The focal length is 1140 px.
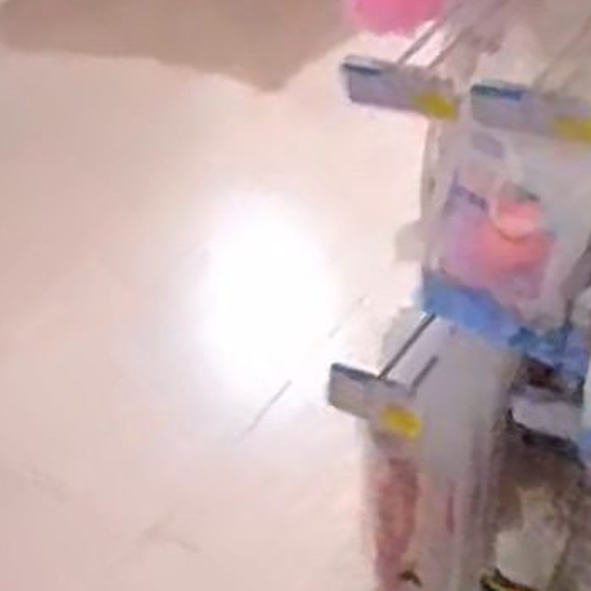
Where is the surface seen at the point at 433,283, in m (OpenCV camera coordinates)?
(0.119, -0.010, 0.986)

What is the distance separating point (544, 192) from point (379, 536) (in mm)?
462

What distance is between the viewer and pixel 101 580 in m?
2.529

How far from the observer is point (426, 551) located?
1149 mm

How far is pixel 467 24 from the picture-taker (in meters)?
0.963

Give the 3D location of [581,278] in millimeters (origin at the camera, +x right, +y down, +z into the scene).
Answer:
(219, -13, 876)

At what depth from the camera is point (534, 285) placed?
88.2cm

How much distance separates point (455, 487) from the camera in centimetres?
110.5

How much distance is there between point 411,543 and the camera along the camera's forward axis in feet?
3.815

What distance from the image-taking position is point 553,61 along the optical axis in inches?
35.52

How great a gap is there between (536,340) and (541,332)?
1.2cm

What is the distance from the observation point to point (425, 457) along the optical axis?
1.078 meters

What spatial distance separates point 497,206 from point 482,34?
166mm

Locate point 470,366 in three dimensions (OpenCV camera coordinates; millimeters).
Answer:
(161, 65, 1052)

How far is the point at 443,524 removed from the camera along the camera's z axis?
1120 mm
